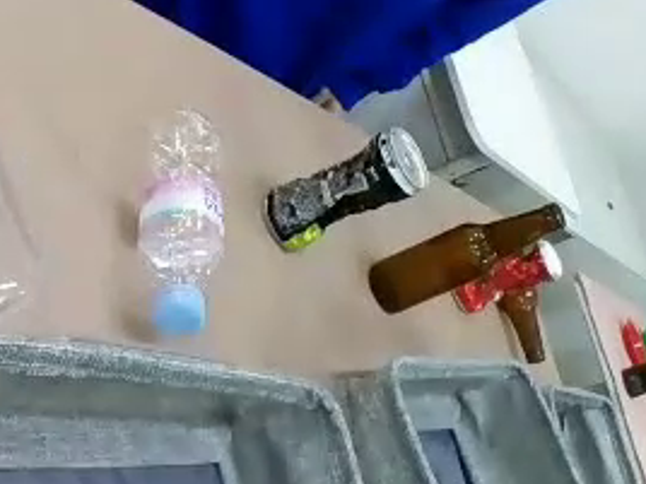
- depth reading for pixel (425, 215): 1025 mm
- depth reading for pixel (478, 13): 1047 mm
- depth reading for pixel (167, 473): 496 mm
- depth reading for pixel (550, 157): 1818 mm
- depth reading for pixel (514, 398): 825 mm
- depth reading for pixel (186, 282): 551 mm
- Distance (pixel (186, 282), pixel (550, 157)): 1402 mm
